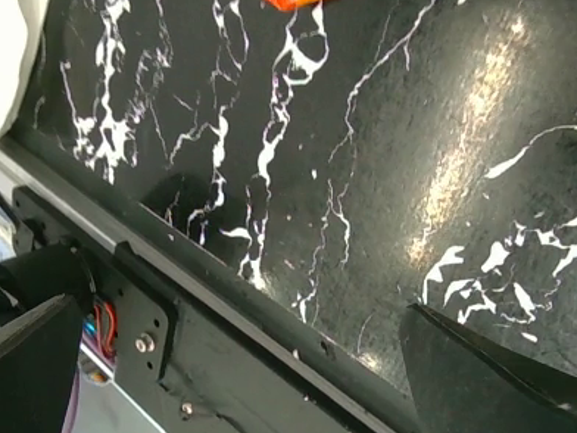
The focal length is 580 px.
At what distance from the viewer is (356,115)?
0.877 ft

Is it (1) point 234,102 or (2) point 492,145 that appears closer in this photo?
(2) point 492,145

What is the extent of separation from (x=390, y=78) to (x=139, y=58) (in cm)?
16.8

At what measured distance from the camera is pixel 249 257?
0.331 meters

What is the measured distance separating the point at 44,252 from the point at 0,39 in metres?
0.154

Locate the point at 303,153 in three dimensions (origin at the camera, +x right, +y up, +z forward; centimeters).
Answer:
(0.7, 3.1, 29.0)

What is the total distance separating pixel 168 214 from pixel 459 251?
0.618 ft

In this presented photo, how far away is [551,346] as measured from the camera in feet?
0.786

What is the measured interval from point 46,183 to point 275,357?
243 mm

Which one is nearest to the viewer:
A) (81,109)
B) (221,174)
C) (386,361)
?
(386,361)

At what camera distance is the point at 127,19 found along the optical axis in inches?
13.58

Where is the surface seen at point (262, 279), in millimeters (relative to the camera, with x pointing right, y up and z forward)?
(-15, -36, 328)

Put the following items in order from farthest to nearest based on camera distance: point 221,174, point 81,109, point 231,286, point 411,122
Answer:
point 81,109 → point 231,286 → point 221,174 → point 411,122

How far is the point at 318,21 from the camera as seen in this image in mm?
267

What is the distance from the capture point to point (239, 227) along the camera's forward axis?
33.1 cm

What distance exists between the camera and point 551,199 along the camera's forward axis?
0.743ft

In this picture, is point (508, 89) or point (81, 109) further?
point (81, 109)

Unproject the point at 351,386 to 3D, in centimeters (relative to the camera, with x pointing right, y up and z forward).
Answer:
(3.5, -9.7, 32.9)

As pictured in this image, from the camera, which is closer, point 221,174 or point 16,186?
point 221,174

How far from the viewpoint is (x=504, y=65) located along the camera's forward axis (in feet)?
0.739

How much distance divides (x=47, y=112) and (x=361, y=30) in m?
0.270

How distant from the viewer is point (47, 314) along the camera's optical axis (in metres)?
0.124

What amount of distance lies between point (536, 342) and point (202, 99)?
20.7 cm
